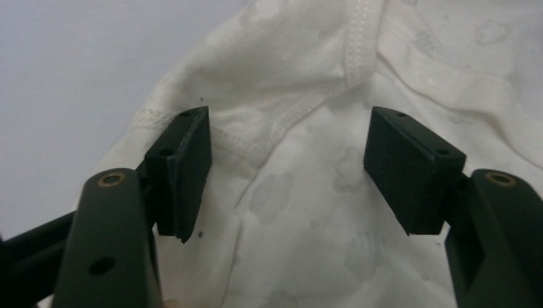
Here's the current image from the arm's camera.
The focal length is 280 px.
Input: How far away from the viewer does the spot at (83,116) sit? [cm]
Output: I'd estimate 12.4 cm.
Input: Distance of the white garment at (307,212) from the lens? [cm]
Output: Looks like 10.1 cm.
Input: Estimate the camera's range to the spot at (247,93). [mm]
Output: 108 mm, roughly.
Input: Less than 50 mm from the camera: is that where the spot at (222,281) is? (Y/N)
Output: N
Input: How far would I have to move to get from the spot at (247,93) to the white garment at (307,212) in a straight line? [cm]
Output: Around 5.1 cm, point to point.
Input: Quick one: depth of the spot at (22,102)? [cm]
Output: About 12.6 cm.
